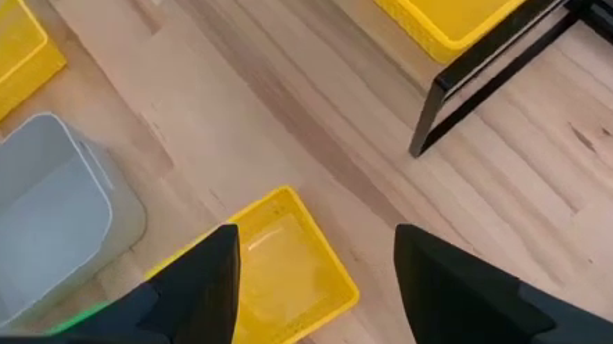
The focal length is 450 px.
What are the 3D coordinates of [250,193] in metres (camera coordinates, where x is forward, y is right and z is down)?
(0.443, -0.056, 0.021)

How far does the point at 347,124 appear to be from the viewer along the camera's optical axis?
44.3 cm

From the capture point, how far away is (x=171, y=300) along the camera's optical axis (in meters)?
0.066

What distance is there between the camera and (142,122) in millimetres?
473

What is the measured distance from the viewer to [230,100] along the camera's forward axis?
0.464 m

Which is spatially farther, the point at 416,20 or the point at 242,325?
the point at 242,325

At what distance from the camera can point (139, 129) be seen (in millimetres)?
472

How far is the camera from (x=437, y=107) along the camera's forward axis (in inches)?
11.18

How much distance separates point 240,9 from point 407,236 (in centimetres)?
43.9

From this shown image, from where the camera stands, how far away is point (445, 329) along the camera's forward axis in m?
0.083

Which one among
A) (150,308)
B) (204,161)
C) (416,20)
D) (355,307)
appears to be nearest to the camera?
(150,308)

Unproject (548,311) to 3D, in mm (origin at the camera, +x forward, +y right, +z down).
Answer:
(66, 34, 20)

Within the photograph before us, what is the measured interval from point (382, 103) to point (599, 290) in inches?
9.66

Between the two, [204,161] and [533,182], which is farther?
[204,161]

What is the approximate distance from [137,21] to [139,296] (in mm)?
500

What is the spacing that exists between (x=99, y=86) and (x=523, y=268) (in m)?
0.466

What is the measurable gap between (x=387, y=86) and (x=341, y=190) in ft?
0.369

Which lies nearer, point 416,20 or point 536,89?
point 416,20

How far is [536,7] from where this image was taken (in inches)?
10.00

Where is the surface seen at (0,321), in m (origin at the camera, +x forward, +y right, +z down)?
(0.451, -0.321, 0.157)

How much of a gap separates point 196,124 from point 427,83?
0.261m

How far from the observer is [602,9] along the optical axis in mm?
422

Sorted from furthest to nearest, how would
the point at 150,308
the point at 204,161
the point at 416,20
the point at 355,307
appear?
the point at 204,161, the point at 355,307, the point at 416,20, the point at 150,308
